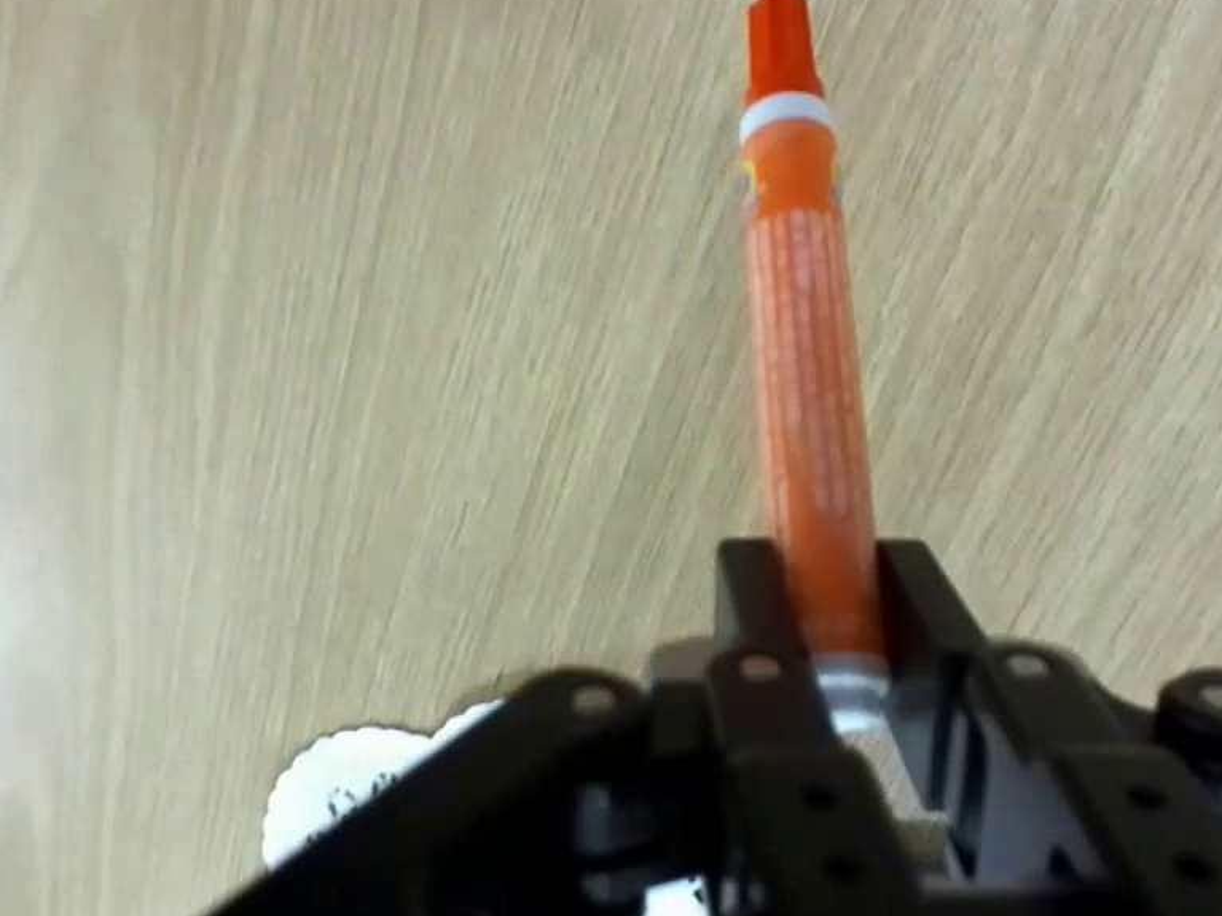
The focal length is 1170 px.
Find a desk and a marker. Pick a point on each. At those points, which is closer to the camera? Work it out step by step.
Desk: at (298, 311), depth: about 31.1 cm
Marker: at (806, 359), depth: about 16.4 cm
Comparison: 16.4 < 31.1
Closer: marker
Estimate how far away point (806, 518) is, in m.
0.155
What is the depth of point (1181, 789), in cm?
9.9
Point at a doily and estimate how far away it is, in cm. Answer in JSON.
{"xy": [321, 771], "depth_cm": 35.9}
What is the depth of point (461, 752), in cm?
11.1
